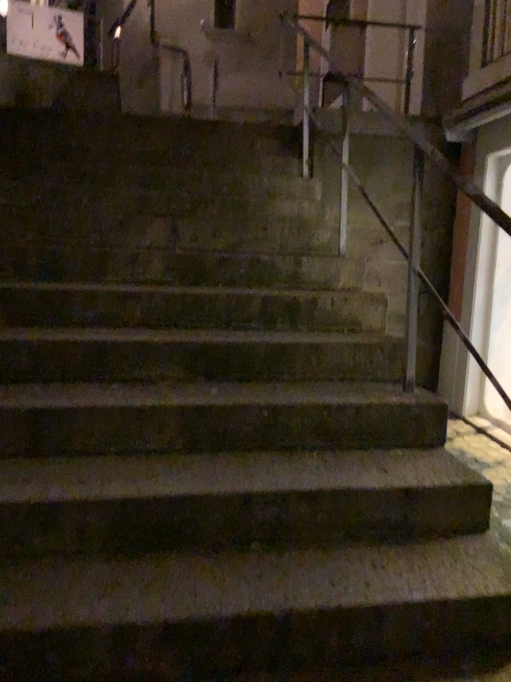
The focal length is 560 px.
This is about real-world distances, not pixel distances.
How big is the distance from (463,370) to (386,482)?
250 cm

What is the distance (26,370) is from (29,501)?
680 mm

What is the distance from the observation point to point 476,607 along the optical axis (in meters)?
1.43

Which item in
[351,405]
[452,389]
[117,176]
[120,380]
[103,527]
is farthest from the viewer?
[452,389]

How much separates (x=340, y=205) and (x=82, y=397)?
173cm

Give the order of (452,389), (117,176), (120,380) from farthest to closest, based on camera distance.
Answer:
1. (452,389)
2. (117,176)
3. (120,380)

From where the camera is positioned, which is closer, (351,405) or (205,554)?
(205,554)

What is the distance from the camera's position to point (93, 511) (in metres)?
1.57

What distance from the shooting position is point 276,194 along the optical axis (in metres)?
3.71

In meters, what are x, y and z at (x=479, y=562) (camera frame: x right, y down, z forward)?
(0.65, 0.66, 1.63)

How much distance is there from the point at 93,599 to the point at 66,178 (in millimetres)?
2849

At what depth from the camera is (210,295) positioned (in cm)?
264

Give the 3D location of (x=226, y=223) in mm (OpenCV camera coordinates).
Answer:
(-165, -640, 3297)

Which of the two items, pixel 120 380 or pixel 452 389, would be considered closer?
pixel 120 380

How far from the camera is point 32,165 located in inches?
145

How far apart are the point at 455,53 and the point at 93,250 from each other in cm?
319

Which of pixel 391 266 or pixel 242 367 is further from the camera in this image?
pixel 391 266

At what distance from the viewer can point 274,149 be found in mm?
4414

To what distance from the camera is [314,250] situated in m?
3.12

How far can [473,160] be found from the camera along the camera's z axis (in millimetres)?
3812

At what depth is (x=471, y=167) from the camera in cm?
386

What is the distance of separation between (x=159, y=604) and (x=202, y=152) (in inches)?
137

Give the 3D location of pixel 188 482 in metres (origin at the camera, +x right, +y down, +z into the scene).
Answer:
(-0.20, 0.45, 1.71)
